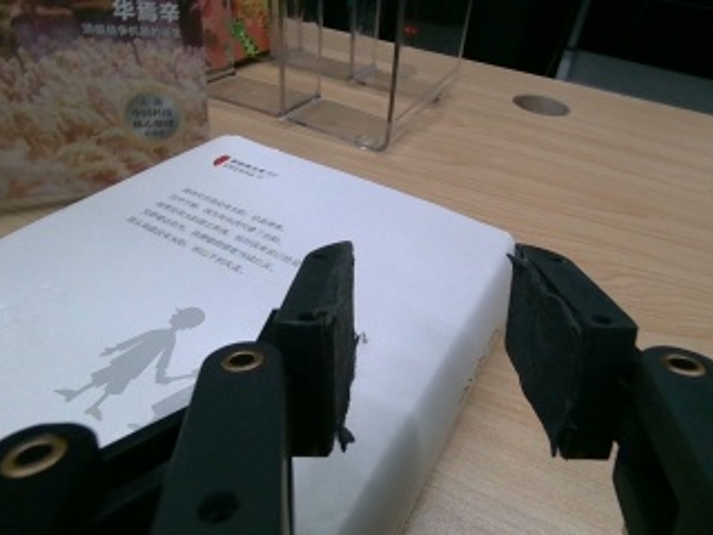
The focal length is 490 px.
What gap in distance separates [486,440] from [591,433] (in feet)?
0.313

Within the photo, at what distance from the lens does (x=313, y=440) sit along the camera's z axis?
2.98 inches

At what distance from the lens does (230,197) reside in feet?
0.630

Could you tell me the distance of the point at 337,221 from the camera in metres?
0.183

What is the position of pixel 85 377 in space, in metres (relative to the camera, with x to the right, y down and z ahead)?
(-0.067, 0.027, 0.124)

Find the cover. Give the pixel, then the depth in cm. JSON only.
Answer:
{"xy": [141, 277], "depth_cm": 15.4}

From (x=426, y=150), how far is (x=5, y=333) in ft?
0.836

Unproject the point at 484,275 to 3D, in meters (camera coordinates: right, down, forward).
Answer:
(0.044, 0.003, 0.165)

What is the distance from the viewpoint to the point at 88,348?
13.1 cm

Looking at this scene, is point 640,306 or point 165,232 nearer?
point 165,232

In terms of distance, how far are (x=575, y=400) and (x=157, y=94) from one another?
0.823 feet

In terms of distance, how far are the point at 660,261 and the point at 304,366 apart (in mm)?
240

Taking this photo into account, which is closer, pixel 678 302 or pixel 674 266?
pixel 678 302

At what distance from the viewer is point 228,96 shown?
0.362 meters

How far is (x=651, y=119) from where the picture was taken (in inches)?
15.94

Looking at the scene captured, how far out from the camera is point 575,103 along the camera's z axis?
0.420 metres

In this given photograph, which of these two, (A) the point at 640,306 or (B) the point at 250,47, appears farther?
(B) the point at 250,47

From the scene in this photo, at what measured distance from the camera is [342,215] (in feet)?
0.613
